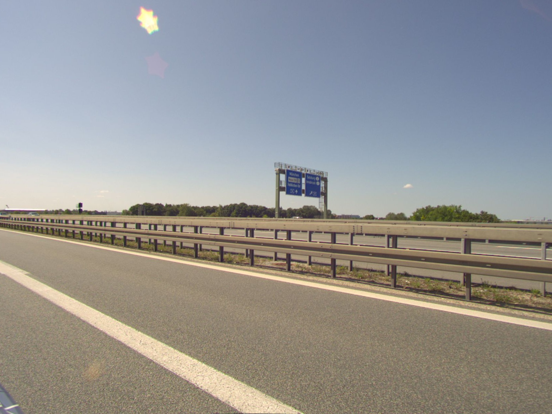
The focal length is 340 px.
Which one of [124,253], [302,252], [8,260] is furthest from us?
[124,253]

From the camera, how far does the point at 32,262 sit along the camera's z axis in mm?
9810

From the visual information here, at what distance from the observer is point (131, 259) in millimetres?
10534

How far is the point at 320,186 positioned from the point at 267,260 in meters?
56.1

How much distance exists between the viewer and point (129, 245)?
1682 centimetres

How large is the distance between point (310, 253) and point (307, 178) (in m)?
55.7

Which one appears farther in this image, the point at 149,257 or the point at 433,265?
the point at 149,257

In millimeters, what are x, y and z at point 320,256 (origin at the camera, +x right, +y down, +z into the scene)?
(977, 1063, 7703)

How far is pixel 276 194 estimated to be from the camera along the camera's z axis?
57283 millimetres

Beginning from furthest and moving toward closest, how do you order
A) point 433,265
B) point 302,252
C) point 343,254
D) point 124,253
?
point 124,253, point 302,252, point 343,254, point 433,265

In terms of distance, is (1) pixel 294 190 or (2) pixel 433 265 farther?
(1) pixel 294 190

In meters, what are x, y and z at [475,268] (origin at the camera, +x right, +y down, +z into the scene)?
(3.21, 0.97, 5.75)

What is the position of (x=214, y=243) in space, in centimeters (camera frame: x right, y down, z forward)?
(-181, 104, 1010)

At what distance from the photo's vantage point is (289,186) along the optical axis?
58703 millimetres

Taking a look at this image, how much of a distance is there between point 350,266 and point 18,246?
1418cm

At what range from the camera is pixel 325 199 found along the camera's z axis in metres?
69.1

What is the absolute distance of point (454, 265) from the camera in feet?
19.4

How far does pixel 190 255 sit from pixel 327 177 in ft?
193

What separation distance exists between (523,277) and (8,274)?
34.2ft

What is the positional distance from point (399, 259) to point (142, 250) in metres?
11.1

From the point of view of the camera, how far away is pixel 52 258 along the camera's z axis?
10663 millimetres

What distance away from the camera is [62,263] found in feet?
32.0

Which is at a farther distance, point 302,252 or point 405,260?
point 302,252
